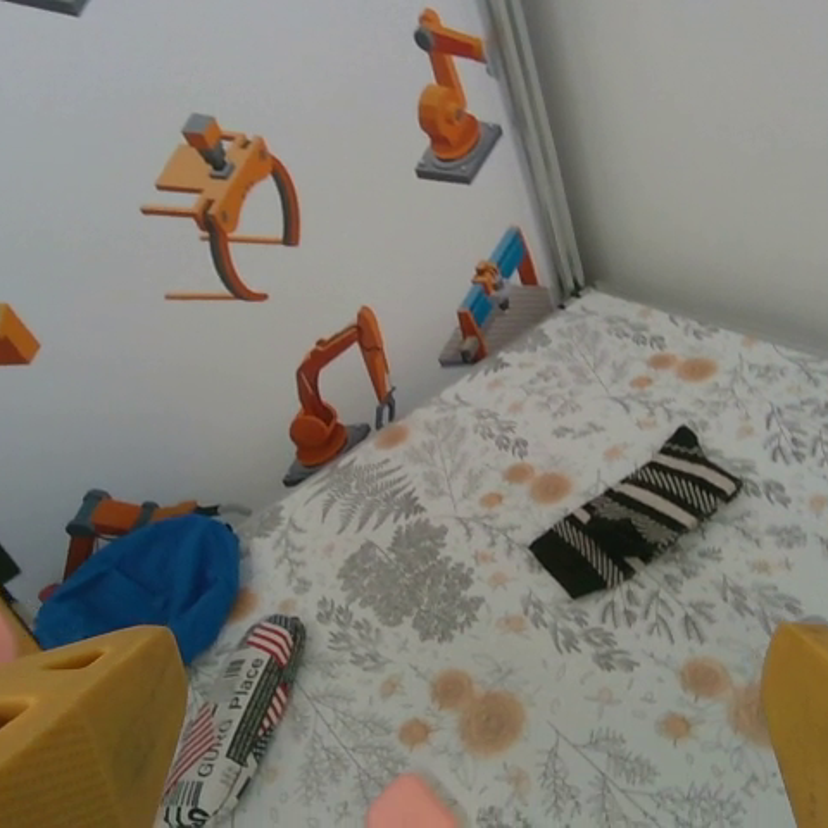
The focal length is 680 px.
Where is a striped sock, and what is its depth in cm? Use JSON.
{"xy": [630, 525], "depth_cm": 53.8}
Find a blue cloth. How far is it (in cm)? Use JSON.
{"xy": [166, 573], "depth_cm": 66.3}
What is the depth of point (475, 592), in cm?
55.1
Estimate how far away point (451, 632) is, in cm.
52.7
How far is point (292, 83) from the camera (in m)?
0.67
